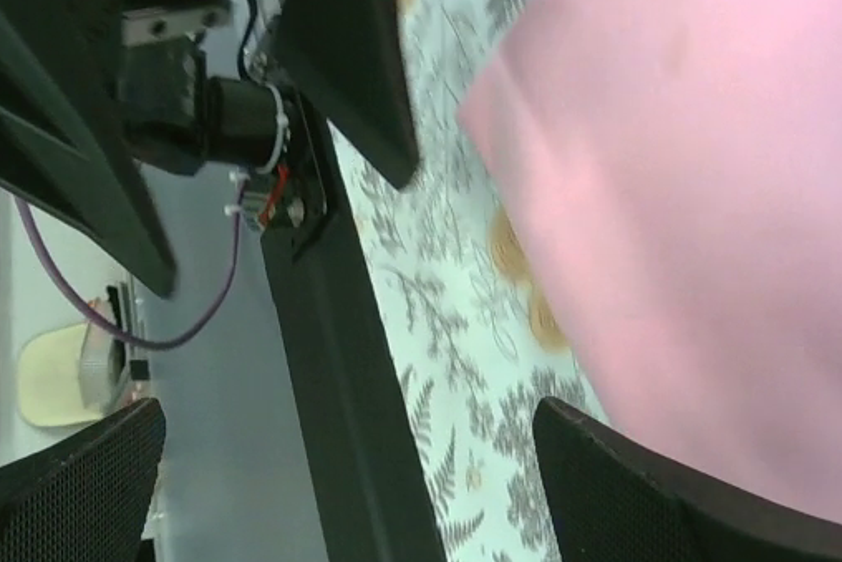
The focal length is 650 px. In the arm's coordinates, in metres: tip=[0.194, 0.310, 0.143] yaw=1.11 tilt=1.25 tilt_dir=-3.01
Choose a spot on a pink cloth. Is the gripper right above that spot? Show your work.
Pink cloth: pixel (672, 120)
Where the gripper would land: (691, 392)
Error right in the picture ≈ -0.001 m
Error up in the picture ≈ 0.091 m
Picture right, in the arm's axes = (cos(yaw), sin(yaw)) = (cos(1.11), sin(1.11)) = (0.445, 0.896)
Picture up, in the arm's axes = (-sin(yaw), cos(yaw)) = (-0.896, 0.445)
Move = error right * picture right + error up * picture up = -0.001 * (0.445, 0.896) + 0.091 * (-0.896, 0.445) = (-0.082, 0.040) m
New position = tip + move = (0.194, 0.310) + (-0.082, 0.040) = (0.112, 0.350) m
Distance to move = sqrt((-0.082)^2 + 0.040^2) = 0.091 m
Lined up (within 0.02 m)? 0.091 >= 0.02, so no
